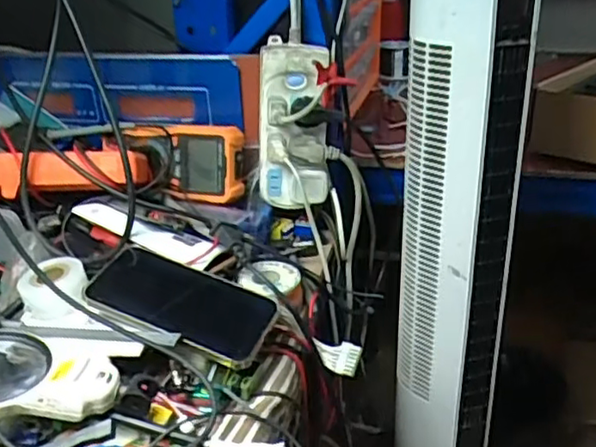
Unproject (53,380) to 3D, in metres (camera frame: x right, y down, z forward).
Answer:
(-0.177, 0.113, 0.470)

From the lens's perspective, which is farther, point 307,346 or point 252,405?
point 307,346

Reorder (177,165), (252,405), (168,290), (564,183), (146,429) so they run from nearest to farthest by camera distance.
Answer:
1. (146,429)
2. (252,405)
3. (168,290)
4. (177,165)
5. (564,183)

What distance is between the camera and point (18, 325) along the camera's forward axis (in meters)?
0.558

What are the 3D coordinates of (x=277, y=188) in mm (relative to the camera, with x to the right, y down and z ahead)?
(-23, -38, 713)

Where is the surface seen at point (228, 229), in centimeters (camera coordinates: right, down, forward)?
(-6.7, 0.6, 62.2)

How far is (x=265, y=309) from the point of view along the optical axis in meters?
0.577

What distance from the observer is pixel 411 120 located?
960 mm

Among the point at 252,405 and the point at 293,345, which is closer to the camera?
the point at 252,405

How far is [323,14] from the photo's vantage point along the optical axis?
2.098ft

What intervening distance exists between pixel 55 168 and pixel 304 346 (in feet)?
0.969

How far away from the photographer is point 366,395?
1.179 meters

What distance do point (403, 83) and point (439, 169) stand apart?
8.61 inches

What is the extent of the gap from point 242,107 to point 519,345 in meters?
0.755

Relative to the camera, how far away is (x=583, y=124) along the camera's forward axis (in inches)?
27.55

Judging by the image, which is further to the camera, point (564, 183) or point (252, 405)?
point (564, 183)

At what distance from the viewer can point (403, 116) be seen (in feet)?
3.088

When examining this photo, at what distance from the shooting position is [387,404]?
1191 millimetres

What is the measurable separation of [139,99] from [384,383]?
2.365 feet

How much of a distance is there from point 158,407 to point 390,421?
0.785m

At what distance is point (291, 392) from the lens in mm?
608

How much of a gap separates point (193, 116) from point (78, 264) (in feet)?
0.732

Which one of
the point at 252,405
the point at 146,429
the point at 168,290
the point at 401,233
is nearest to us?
the point at 146,429
